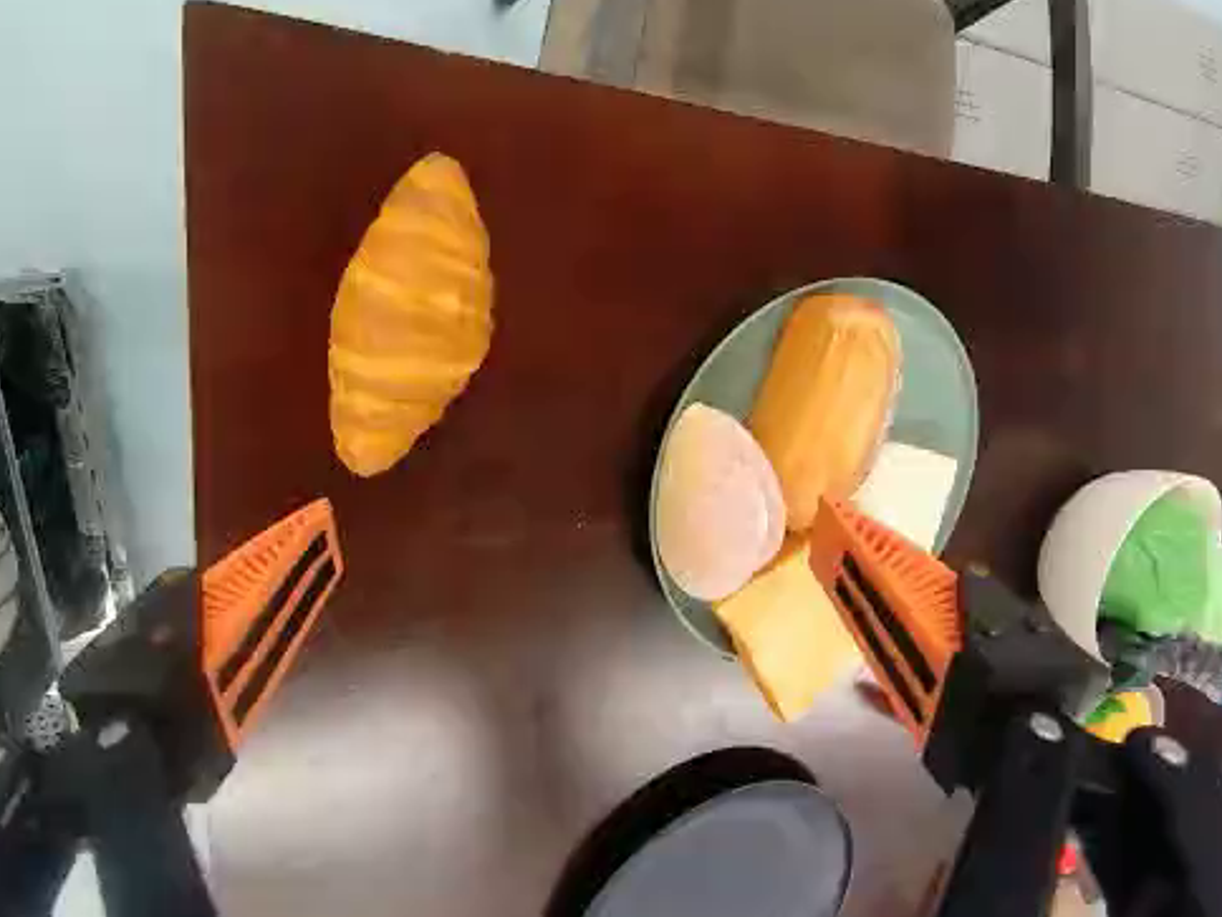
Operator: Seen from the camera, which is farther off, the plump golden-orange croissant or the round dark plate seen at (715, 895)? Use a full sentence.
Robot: Between the plump golden-orange croissant and the round dark plate seen at (715, 895), the one lying at greater depth is the round dark plate.
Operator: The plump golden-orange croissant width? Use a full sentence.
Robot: The real-world width of the plump golden-orange croissant is close to 6.6 cm.
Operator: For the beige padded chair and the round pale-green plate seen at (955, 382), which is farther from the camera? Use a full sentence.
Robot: Depth comparison of the beige padded chair and the round pale-green plate seen at (955, 382): the farther is the beige padded chair.
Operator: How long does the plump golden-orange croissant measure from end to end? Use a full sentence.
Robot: The real-world length of the plump golden-orange croissant comes to approximately 12.5 cm.
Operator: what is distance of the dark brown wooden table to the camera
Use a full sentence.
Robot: In camera coordinates, the dark brown wooden table has a depth of 34.2 cm.
